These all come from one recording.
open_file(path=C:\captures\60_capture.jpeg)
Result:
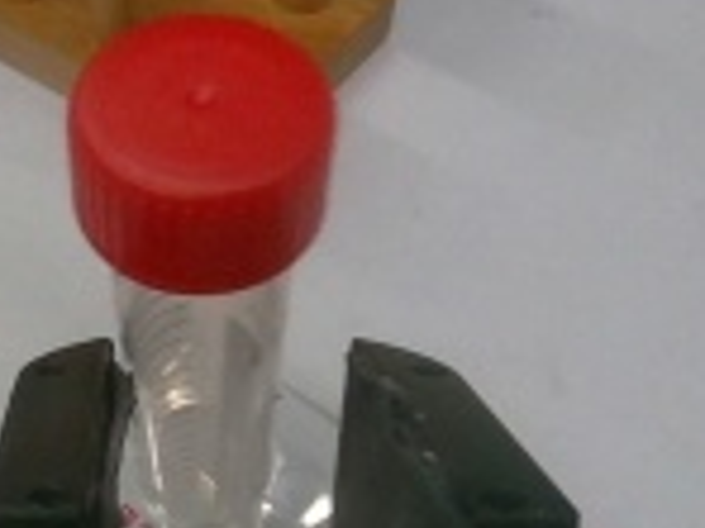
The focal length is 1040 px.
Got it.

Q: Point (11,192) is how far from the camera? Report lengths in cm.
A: 23.6
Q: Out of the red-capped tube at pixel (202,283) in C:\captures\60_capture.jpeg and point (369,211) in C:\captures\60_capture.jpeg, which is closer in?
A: red-capped tube at pixel (202,283) in C:\captures\60_capture.jpeg
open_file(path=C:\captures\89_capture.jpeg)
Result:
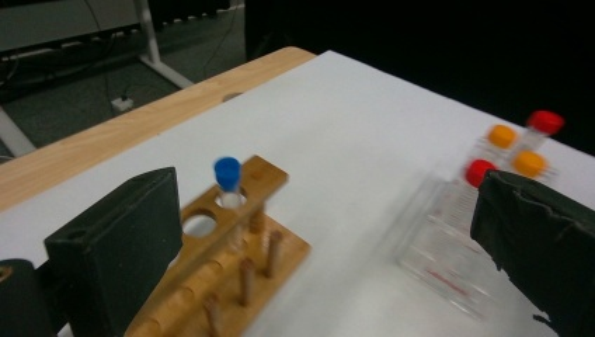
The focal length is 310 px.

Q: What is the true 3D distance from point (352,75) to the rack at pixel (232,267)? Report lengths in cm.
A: 42.7
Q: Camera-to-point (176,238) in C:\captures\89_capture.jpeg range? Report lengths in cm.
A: 8.4
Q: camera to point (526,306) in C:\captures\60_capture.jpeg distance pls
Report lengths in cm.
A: 23.2
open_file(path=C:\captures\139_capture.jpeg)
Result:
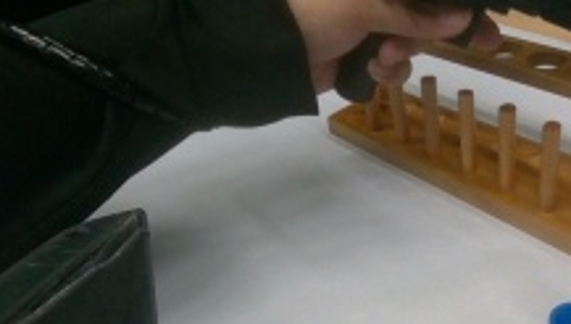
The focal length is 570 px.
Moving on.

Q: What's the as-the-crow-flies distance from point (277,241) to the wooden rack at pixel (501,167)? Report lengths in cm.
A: 14.7
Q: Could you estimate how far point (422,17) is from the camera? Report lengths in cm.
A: 27.5
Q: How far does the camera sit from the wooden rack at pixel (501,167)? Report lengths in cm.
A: 32.6
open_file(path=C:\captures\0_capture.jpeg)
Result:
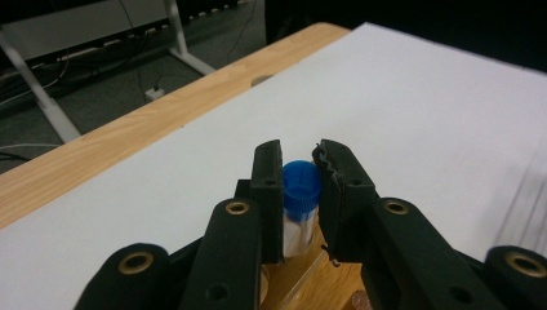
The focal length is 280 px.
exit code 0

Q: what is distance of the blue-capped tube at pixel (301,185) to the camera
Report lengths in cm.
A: 8.7
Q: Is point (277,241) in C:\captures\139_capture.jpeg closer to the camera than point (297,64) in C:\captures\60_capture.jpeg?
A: No
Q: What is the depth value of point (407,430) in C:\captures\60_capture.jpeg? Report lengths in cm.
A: 8.6
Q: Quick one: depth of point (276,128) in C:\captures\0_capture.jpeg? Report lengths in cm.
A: 30.6
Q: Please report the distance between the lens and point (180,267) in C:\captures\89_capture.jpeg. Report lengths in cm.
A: 17.5
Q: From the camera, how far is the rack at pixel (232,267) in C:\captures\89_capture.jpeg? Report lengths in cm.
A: 25.2
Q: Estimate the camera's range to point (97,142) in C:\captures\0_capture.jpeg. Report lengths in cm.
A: 31.9
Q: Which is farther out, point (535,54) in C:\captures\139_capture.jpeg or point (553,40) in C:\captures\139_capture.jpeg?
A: point (553,40) in C:\captures\139_capture.jpeg
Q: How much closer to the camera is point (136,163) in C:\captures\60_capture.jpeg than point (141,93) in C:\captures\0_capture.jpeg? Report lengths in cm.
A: 136.2
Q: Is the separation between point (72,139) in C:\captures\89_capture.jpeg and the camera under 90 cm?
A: Yes
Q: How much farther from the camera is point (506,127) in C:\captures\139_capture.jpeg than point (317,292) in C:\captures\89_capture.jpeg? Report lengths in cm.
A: 5.0
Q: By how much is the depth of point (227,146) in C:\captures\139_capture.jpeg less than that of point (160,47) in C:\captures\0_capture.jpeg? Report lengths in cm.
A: 132.2
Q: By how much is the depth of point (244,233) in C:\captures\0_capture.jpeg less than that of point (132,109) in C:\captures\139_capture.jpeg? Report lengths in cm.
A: 21.9
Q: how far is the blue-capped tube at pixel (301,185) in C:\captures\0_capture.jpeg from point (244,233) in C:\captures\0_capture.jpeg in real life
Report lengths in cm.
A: 3.0
